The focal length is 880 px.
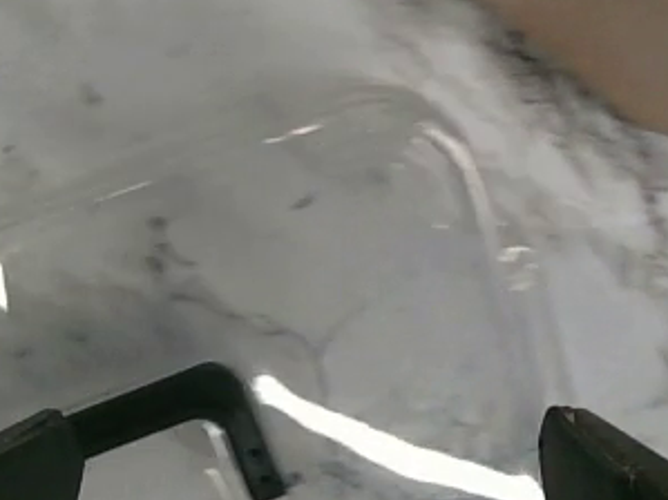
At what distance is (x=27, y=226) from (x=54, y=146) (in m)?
0.02

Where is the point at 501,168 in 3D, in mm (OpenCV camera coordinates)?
(43, -21, 226)

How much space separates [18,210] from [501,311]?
0.410 feet

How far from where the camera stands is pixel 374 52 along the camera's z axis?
0.698 ft

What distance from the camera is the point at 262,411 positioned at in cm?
23.1

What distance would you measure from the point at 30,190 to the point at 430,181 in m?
0.10

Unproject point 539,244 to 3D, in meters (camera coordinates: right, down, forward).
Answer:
(0.055, -0.001, 0.233)

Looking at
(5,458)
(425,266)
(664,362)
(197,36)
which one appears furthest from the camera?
(664,362)

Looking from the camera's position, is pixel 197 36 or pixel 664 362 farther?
pixel 664 362

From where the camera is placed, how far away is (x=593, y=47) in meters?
0.19

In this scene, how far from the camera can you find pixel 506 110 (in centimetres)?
22.2

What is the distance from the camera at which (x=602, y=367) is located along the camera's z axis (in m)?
0.25

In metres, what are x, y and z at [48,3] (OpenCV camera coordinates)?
(-0.063, -0.054, 0.197)

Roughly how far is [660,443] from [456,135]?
0.12 meters

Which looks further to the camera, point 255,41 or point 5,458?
point 255,41

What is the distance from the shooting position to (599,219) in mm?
235

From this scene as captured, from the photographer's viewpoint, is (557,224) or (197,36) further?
(557,224)

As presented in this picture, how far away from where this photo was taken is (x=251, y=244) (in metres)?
0.22

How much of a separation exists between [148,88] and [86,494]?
10.6cm

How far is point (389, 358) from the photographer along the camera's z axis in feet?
0.77

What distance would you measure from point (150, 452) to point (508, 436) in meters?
0.10

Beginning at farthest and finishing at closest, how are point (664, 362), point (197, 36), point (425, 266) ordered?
1. point (664, 362)
2. point (425, 266)
3. point (197, 36)

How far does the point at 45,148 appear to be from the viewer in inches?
8.05
